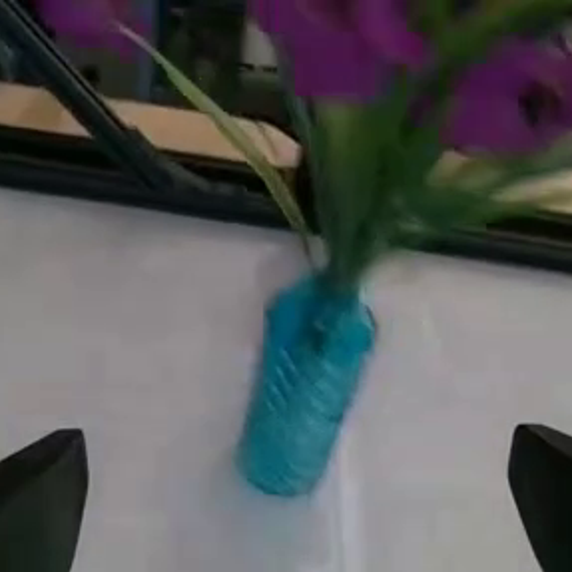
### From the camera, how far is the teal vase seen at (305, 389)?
30.9 cm

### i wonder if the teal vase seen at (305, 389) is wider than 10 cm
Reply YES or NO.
NO

